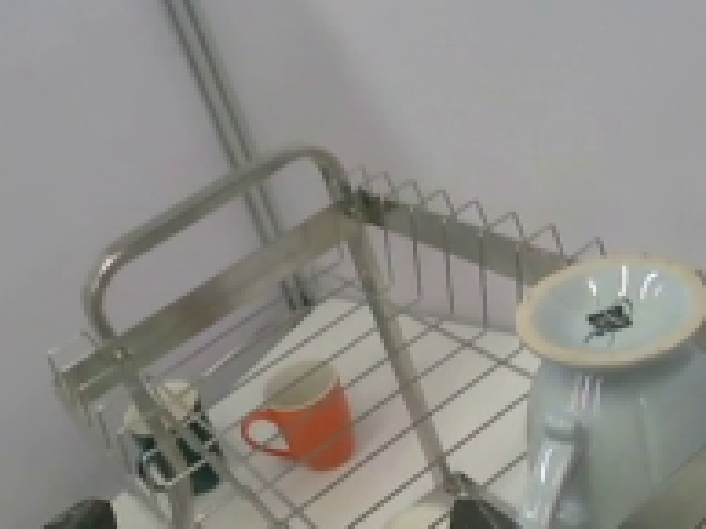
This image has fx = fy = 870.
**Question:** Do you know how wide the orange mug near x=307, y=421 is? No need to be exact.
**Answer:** About 109 mm, judging by the image.

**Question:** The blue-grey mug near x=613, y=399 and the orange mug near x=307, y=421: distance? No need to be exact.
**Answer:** 605 mm or so.

